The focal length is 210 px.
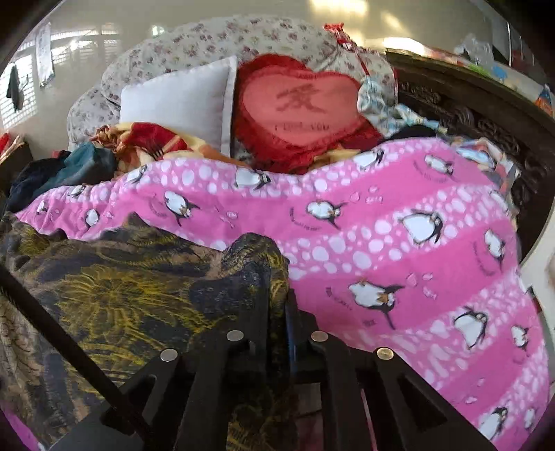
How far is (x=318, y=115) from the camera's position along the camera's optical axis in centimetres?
44.1

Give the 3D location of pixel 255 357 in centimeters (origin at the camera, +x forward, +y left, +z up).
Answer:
(6.8, 0.6, -4.2)

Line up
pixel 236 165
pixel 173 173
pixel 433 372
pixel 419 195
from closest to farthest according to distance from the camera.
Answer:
pixel 433 372
pixel 419 195
pixel 173 173
pixel 236 165

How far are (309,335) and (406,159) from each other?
28.7cm

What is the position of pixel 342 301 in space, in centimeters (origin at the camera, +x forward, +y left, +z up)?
(16.5, -5.7, -5.2)

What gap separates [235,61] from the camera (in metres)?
0.45

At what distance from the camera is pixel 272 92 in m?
0.48

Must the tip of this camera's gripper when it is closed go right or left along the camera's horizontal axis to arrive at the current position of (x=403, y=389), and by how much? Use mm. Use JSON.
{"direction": "right", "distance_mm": 44}

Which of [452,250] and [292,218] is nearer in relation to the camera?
[452,250]

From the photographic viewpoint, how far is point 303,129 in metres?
0.46

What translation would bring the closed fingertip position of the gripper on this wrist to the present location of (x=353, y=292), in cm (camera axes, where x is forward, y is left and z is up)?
(4.7, -7.0, -1.1)

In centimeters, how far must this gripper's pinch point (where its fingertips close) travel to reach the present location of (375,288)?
10.2

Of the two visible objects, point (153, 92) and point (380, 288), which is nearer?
point (380, 288)

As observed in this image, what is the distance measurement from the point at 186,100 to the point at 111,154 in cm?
25.2

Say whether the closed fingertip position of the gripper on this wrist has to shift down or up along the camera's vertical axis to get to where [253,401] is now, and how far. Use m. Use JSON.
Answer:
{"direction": "down", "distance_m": 0.031}

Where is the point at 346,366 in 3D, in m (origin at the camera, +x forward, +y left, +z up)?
(0.061, -0.025, -0.044)

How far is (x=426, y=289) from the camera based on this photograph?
0.16 metres

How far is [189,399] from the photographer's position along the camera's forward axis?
0.04 m

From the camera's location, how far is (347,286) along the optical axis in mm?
185

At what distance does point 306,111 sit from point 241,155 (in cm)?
21.2

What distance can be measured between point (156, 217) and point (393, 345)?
0.27 m

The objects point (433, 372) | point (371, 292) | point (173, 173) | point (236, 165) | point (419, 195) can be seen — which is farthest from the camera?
point (236, 165)

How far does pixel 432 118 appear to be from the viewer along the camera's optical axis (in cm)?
55.3

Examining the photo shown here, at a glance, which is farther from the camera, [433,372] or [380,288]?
[380,288]

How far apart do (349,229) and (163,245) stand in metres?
0.20

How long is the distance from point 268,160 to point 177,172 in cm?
29.8

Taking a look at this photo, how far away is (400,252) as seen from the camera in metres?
0.20
